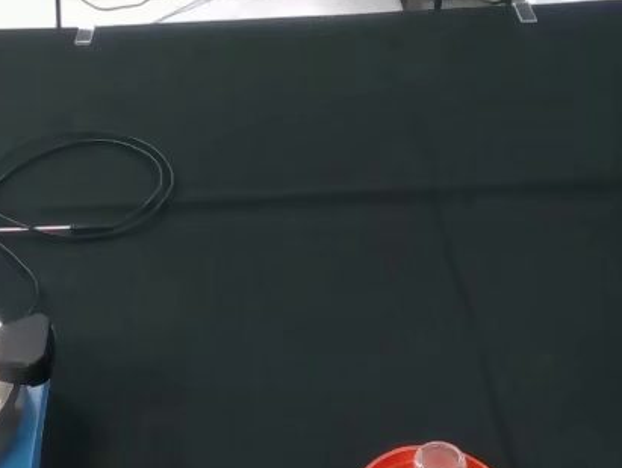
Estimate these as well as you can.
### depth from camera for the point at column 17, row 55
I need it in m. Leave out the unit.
0.997

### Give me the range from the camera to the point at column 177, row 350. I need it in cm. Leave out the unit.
66.8

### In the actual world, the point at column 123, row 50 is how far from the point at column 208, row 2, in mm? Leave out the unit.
1657

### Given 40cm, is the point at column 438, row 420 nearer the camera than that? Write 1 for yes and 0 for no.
0

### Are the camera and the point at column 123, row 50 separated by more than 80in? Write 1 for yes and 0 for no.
0

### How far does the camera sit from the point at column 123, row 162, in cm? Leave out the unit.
84.4

